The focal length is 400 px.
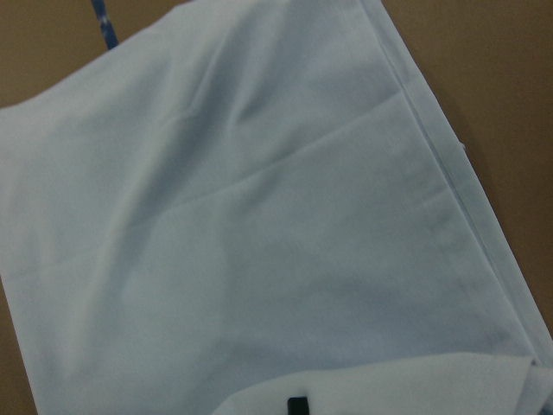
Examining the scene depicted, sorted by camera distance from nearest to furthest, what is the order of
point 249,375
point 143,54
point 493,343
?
point 493,343 < point 249,375 < point 143,54

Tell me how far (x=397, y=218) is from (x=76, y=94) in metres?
0.257

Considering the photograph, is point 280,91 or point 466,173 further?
point 280,91

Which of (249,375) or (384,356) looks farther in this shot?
(249,375)

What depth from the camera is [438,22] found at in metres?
0.240

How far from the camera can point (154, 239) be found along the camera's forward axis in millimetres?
287

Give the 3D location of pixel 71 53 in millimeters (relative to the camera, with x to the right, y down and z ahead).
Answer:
(-163, -121, 315)

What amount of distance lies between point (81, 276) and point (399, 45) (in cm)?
27.6

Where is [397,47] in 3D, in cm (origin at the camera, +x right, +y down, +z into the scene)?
(7.4, -9.8, 24.5)

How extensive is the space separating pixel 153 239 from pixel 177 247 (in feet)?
0.067

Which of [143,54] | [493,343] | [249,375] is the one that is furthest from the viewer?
[143,54]

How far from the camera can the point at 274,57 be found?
0.267 m

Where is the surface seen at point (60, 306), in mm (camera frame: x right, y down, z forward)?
(-167, 77, 307)

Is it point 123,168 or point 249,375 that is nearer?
point 249,375

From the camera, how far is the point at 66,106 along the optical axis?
12.31 inches

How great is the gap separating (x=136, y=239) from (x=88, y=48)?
15.4 centimetres

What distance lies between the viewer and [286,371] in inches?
10.09

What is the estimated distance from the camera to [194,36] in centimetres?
28.4

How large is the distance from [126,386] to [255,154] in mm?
191

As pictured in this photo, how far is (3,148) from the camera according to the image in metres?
0.326

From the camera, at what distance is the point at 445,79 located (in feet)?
0.781

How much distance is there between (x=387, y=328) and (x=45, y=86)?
12.42 inches

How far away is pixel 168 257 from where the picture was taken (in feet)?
0.927
